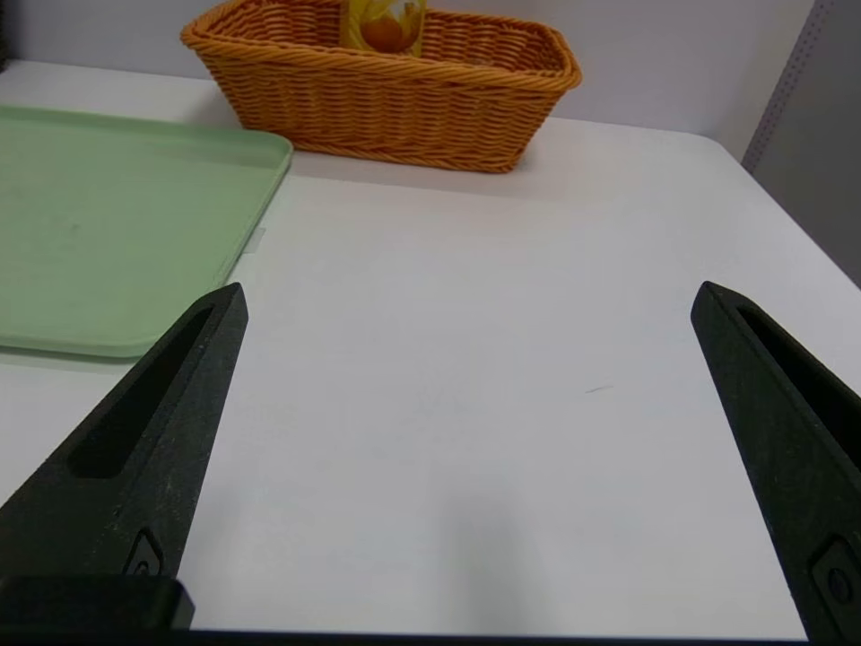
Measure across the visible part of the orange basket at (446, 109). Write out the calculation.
Real size ≈ 25.3 cm
Edges: (204, 64), (556, 101)
Apparent size = sqrt((556 - 204)^2 + (101 - 64)^2) = 354 px
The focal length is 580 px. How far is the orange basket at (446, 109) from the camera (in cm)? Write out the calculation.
Depth = focal length * real size / apparent size = 580 * 25.3 / 354 = 41.5 cm
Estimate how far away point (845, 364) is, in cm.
32.2
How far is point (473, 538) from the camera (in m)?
0.218
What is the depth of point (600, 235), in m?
0.412
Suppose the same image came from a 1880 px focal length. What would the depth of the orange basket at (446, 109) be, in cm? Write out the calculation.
Depth = focal length * real size / apparent size = 1880 * 25.3 / 354 = 134.4 cm
